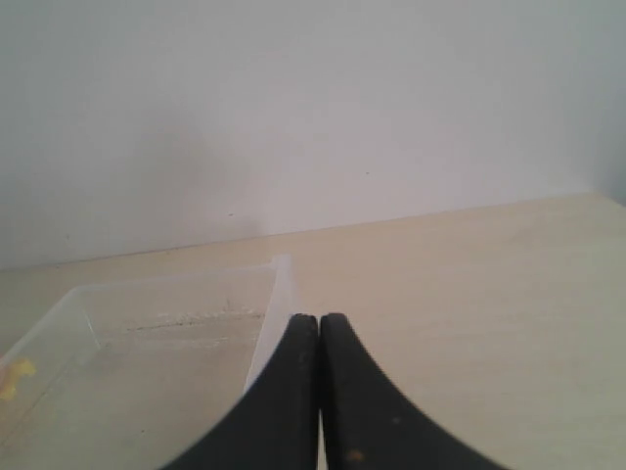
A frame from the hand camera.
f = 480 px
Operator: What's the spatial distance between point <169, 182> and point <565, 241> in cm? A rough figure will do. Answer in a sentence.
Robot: I'd say 51 cm.
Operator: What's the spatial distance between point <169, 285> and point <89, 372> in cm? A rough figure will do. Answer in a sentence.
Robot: I'd say 11 cm.
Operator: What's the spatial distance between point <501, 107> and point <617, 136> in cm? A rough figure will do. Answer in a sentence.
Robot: I'd say 16 cm.
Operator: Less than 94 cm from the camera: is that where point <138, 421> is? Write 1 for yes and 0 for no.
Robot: 1
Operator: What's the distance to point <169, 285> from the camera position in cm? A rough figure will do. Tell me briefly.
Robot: Roughly 49 cm.
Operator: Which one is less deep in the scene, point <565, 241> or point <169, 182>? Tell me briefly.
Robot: Point <565, 241>, I think.
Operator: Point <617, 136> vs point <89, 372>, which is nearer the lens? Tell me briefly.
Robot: Point <89, 372>.
